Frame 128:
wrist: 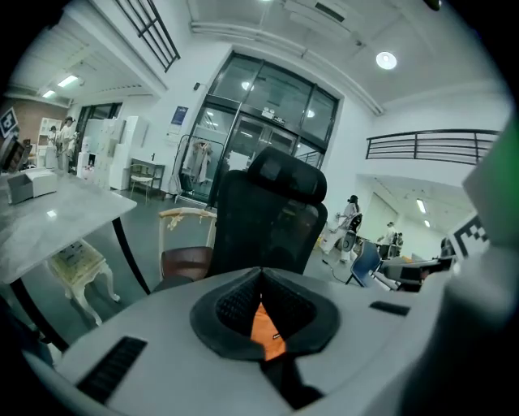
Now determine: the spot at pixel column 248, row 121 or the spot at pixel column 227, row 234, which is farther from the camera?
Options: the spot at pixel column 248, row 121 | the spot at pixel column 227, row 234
the spot at pixel column 248, row 121
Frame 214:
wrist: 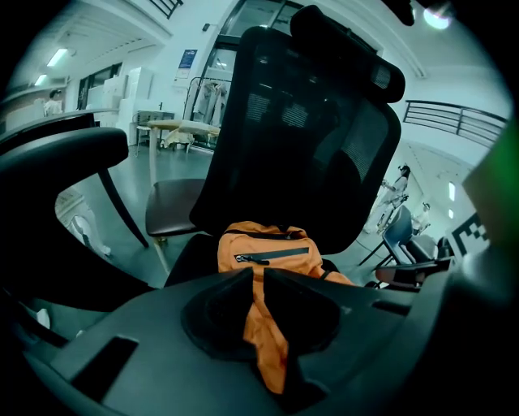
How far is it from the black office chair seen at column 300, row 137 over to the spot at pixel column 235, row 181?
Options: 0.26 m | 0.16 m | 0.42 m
0.16 m
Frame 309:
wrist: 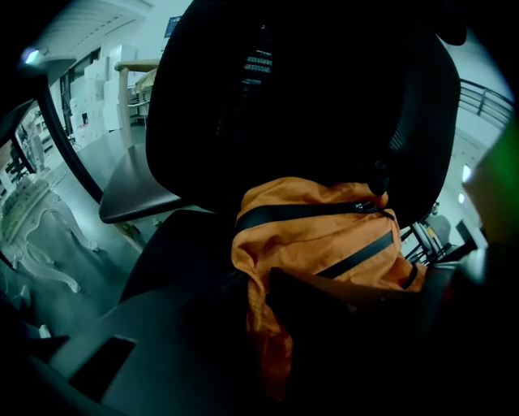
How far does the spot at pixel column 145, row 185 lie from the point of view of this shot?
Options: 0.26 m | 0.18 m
0.18 m
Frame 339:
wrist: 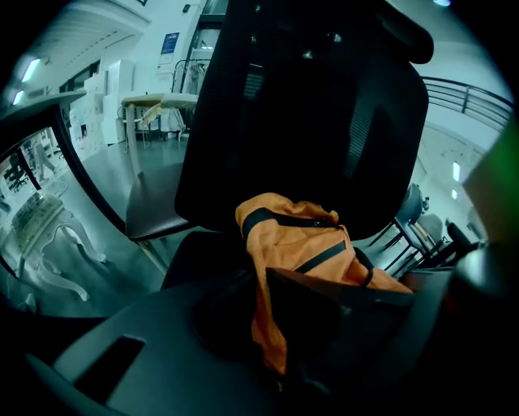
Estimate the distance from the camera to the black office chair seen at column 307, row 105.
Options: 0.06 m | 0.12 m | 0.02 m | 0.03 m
0.12 m
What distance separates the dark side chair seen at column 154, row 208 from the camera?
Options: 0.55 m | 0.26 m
0.26 m
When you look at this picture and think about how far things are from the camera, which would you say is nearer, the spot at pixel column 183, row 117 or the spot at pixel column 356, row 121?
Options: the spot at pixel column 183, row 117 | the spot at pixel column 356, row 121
the spot at pixel column 356, row 121
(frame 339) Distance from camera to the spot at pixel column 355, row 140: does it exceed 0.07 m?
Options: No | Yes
Yes
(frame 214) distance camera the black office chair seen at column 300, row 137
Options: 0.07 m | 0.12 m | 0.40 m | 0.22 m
0.22 m
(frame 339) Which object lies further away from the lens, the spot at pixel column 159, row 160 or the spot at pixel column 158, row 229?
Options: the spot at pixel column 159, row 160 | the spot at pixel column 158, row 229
the spot at pixel column 159, row 160
